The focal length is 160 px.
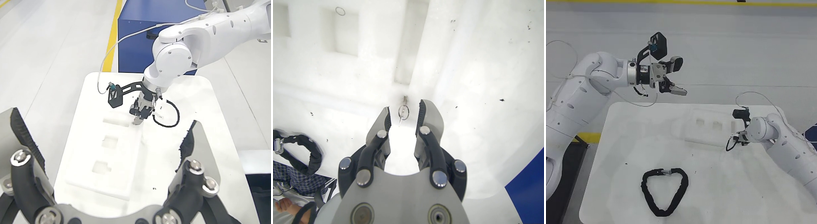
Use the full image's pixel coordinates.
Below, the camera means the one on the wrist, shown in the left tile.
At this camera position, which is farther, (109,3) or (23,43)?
(109,3)

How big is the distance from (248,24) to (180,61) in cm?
15.4

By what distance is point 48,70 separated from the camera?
165.0 centimetres

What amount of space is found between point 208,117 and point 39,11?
129.19 inches

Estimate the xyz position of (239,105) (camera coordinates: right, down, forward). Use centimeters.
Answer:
(94.6, -5.7, 157.4)

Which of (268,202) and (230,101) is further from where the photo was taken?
(230,101)

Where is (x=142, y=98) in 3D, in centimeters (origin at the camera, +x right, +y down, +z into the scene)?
(1.9, -4.0, 46.5)

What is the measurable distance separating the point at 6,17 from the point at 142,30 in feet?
10.301

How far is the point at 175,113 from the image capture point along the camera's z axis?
0.677 m

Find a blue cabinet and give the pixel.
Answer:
[159, 8]

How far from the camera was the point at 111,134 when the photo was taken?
554 millimetres

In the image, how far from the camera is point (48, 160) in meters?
1.078

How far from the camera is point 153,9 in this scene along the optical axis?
780mm

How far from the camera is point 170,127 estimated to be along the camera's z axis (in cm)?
63.2

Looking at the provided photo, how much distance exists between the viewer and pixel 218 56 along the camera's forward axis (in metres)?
0.385

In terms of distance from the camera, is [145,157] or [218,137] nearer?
[145,157]

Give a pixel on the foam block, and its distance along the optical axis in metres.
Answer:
(105, 151), 0.513 metres

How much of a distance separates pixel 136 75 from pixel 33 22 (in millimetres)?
2564

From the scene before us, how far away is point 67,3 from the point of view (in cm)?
277.1
